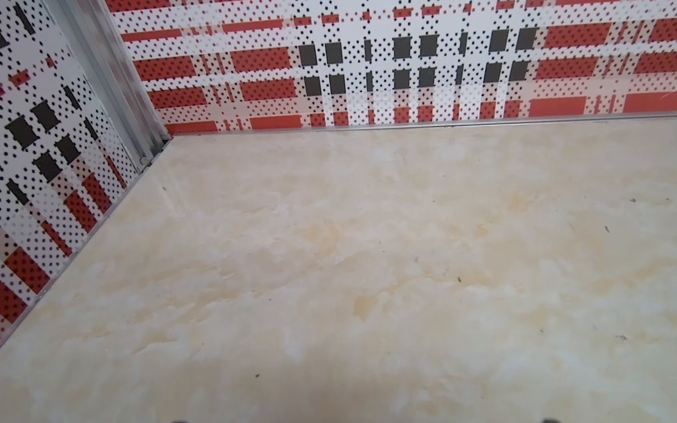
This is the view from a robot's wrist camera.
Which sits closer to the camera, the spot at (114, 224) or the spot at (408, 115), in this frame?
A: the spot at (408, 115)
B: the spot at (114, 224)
B

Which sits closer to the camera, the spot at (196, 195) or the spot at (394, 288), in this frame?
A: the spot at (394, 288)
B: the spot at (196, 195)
A

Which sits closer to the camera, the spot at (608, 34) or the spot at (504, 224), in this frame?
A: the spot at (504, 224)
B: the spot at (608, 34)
A

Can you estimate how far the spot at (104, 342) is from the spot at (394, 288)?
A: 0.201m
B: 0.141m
A

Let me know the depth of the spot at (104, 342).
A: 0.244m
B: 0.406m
A

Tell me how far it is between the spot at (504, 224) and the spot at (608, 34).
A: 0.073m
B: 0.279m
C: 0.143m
B

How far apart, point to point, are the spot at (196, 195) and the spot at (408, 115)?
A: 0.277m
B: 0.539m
A

